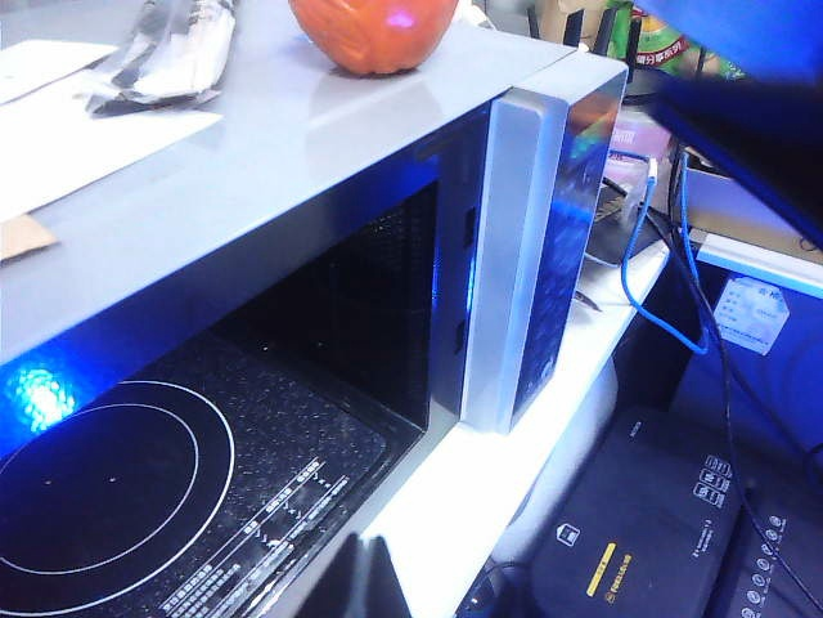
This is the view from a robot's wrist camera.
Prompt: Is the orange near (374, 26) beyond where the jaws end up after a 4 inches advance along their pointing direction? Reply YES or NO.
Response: YES.

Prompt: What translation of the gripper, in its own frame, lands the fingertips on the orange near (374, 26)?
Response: 0.5 inches left; 2.5 inches up; 7.9 inches forward.

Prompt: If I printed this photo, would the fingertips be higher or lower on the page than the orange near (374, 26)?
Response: Lower.

